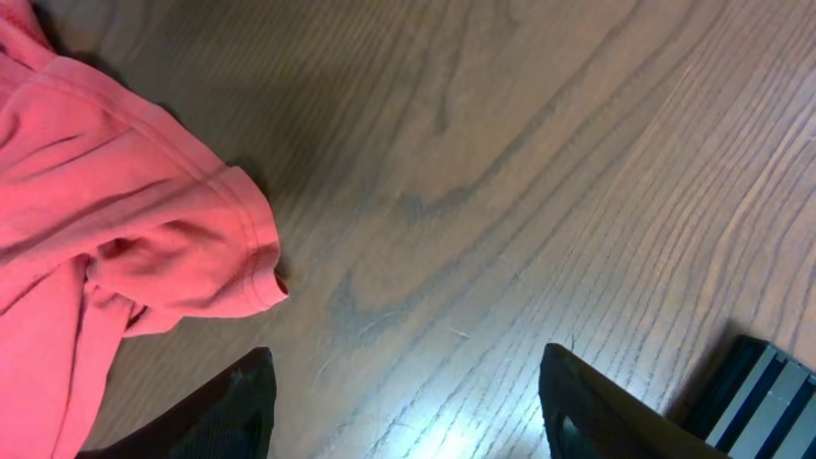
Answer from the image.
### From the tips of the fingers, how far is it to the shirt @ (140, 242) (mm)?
About 195 mm straight-line.

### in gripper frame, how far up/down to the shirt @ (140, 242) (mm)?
You'd move 29 mm down.

